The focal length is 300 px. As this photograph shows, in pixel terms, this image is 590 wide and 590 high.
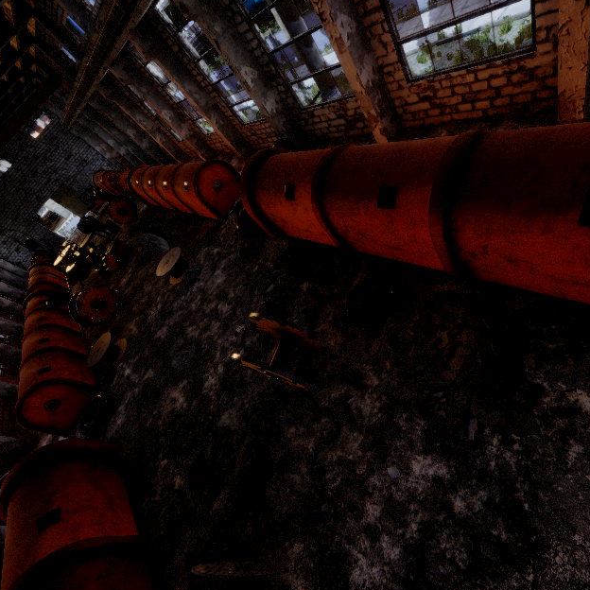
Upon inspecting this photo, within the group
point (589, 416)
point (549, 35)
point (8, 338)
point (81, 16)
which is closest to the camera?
point (589, 416)

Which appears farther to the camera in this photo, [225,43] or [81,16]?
[81,16]

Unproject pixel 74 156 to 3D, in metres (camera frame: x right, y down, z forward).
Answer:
(-26.09, -16.39, 35.77)

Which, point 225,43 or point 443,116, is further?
point 225,43

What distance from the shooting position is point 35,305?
1837cm

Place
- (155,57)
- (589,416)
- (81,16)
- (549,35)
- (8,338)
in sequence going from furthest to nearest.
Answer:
(8,338) → (81,16) → (155,57) → (549,35) → (589,416)

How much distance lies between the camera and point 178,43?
1211 centimetres

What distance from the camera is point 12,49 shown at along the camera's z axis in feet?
61.3

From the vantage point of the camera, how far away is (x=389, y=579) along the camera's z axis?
4448mm

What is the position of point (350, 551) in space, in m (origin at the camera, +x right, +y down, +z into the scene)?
(0.89, 4.13, 4.90)

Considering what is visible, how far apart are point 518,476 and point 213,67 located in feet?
172

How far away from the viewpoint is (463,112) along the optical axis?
7.90 meters

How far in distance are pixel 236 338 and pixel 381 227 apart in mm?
5331

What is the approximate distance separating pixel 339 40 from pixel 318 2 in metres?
0.86

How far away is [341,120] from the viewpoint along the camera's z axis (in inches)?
419

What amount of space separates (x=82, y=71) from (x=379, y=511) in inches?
973

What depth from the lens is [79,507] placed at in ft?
23.7

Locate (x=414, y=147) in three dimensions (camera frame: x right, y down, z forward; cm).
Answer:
(218, -267, 547)

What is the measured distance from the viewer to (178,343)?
1096 cm

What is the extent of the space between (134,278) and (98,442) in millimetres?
9830

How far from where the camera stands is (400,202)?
216 inches

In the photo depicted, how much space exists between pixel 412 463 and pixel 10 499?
9.83 m

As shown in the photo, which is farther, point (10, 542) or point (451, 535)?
point (10, 542)
